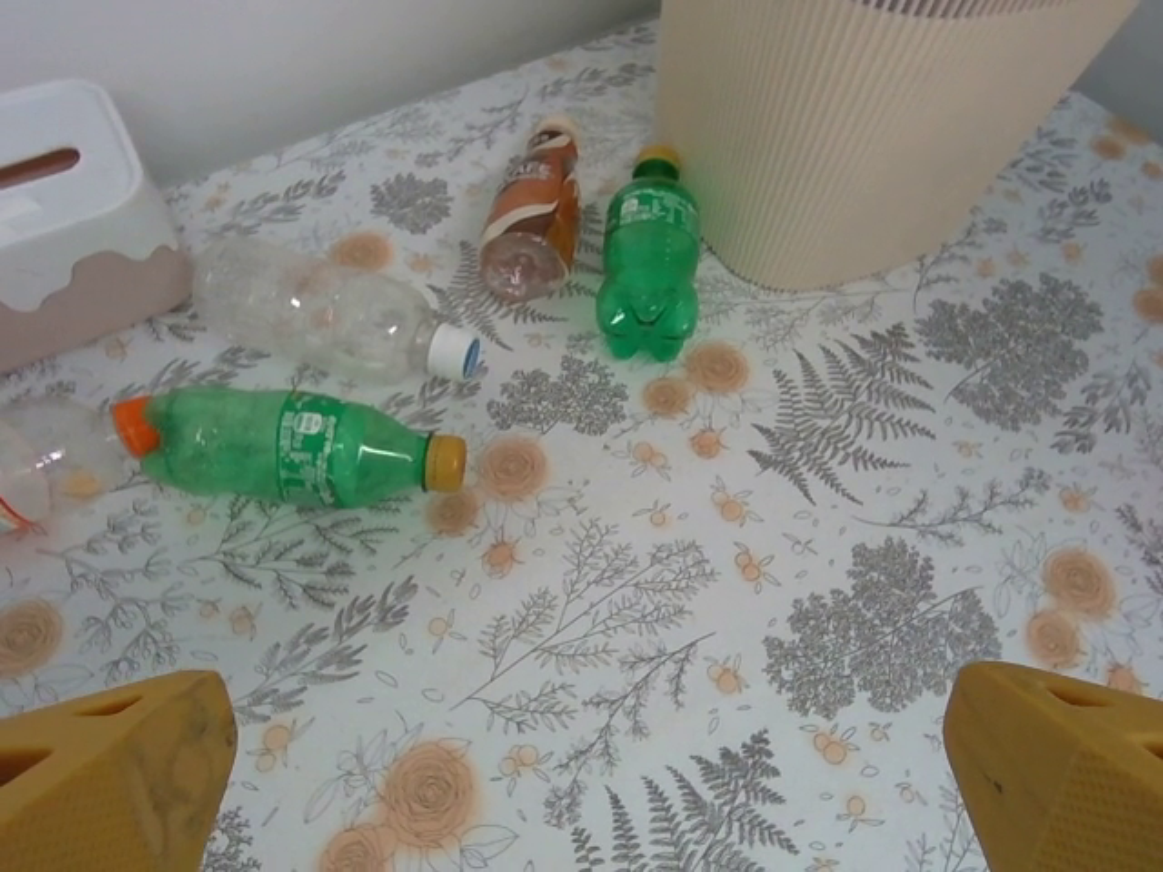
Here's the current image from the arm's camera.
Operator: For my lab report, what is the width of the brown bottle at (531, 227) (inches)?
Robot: About 2.1 inches.
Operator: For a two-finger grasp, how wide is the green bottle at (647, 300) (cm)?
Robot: That'd be about 5.7 centimeters.
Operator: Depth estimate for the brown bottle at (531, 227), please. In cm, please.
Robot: That's 42.3 centimeters.
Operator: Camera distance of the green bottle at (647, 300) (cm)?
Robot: The green bottle at (647, 300) sits about 40.9 centimeters away.
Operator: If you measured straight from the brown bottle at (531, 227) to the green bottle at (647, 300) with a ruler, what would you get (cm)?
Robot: About 8.3 centimeters.
